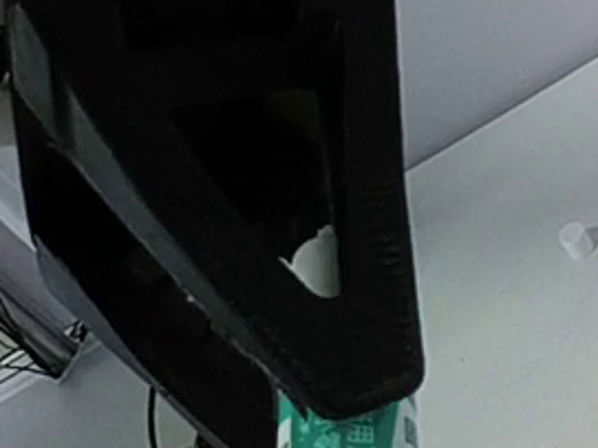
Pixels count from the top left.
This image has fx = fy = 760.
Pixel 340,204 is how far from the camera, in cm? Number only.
10.8
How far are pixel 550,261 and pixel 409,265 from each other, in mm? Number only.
469
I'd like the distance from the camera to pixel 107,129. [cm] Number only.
10.2
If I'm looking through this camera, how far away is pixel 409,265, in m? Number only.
0.104
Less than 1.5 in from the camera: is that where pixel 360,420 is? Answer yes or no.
no
